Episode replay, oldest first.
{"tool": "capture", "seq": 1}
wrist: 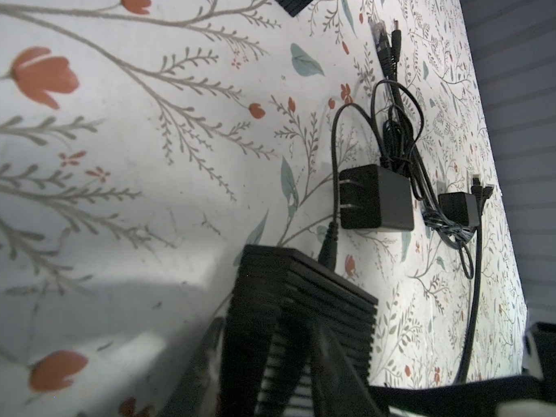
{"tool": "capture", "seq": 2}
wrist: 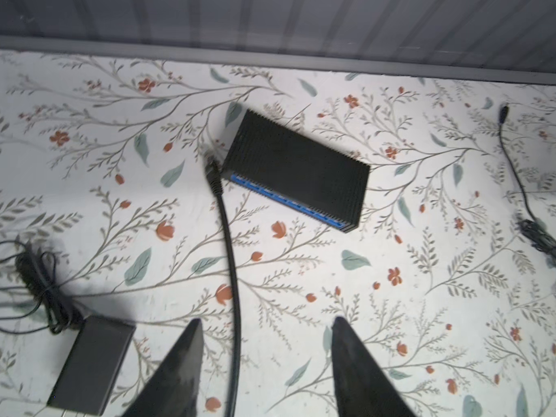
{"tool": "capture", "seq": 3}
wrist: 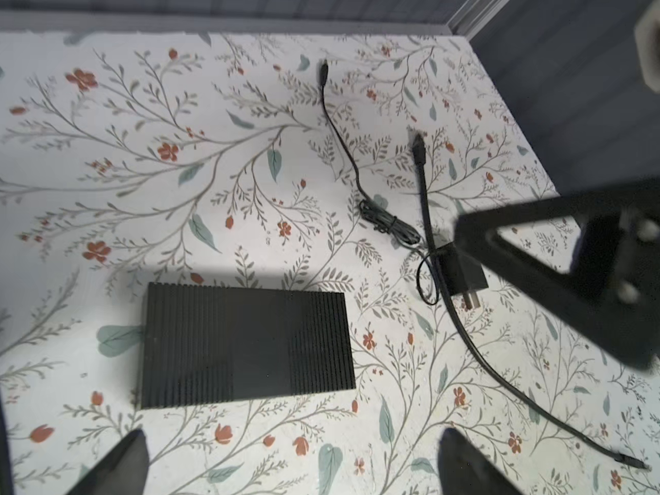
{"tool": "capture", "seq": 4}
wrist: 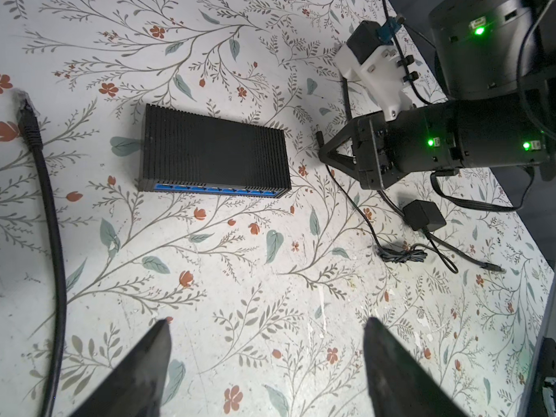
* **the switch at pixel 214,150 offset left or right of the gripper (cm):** left: 4.5
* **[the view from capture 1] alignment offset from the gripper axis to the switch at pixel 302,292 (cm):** right: 1.4, then up: 0.9
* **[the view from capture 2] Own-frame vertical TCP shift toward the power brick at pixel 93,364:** down
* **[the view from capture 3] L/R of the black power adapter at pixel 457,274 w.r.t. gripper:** right
